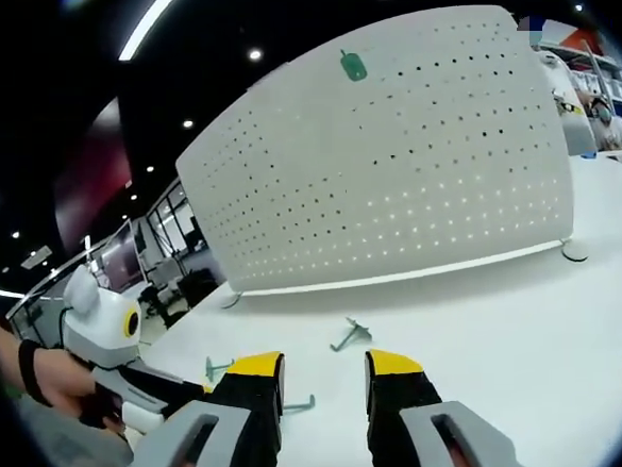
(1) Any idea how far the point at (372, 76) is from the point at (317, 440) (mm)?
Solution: 398mm or so.
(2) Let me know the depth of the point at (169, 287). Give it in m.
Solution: 4.030m.
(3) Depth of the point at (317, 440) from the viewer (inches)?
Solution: I'd say 5.0in.
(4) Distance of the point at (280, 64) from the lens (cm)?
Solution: About 248.3cm.
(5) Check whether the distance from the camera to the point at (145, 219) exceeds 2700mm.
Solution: Yes
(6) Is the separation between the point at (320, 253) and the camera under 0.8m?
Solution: Yes
